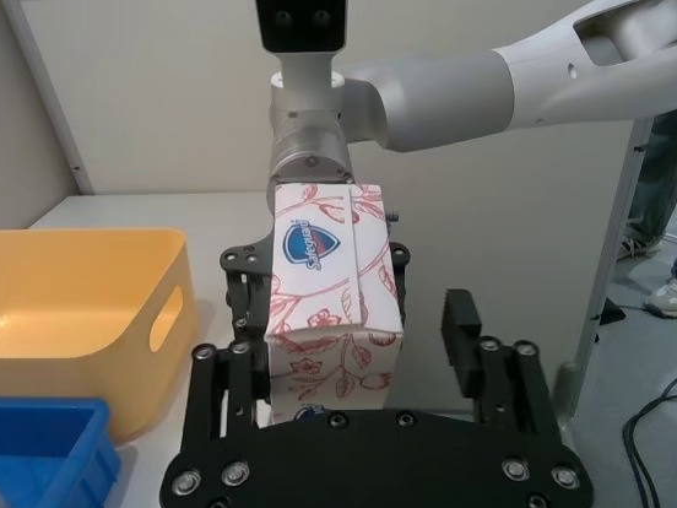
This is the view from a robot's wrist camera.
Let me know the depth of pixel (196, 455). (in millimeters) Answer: 117
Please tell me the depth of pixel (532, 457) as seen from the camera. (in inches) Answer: 4.6
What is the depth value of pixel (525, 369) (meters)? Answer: 0.149
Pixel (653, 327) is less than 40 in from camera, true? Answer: no
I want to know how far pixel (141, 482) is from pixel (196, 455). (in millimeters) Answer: 367
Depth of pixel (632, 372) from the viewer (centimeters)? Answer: 141.9
